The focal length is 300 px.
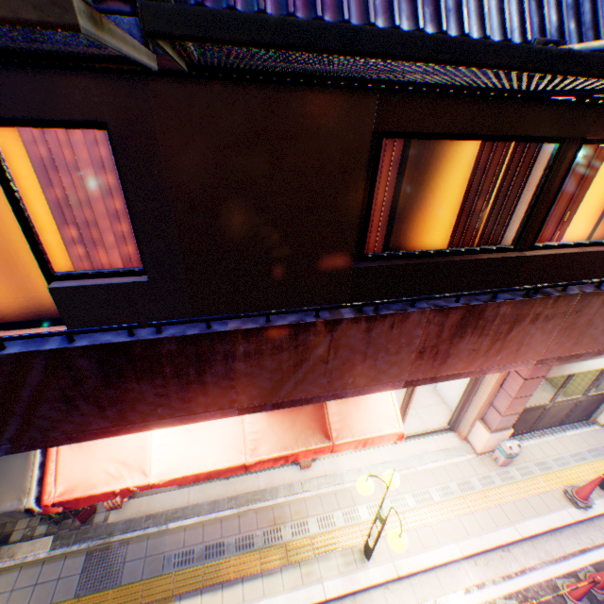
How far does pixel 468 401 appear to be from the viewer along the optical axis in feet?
24.1

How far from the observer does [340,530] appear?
6035 mm

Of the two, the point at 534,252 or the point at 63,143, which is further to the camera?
the point at 534,252

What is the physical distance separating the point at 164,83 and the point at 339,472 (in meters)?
7.55

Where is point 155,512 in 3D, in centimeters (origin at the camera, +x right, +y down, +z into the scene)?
(-297, 427, 612)

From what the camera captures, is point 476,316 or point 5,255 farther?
point 5,255

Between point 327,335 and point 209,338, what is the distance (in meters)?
1.11

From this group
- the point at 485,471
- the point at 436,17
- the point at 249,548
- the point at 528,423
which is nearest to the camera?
the point at 436,17

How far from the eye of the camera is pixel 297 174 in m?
3.35

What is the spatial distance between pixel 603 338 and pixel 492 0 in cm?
440

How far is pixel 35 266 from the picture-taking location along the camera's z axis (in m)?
3.67

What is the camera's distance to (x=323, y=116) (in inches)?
122

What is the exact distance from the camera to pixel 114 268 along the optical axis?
379cm

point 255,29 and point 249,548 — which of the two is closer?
point 255,29

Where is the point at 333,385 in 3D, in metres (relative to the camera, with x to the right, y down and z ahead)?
(0.36, 0.94, 3.39)

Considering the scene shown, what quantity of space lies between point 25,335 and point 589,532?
10.2 m

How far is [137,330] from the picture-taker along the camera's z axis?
2586mm

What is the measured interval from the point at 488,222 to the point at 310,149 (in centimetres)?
325

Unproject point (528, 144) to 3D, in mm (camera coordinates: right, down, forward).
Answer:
(3108, -2161, 4152)

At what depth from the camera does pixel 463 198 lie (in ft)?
14.5

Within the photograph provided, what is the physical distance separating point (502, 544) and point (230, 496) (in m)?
5.57

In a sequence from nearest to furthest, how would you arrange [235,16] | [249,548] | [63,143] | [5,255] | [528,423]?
1. [235,16]
2. [63,143]
3. [5,255]
4. [249,548]
5. [528,423]

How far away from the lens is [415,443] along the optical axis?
25.3ft
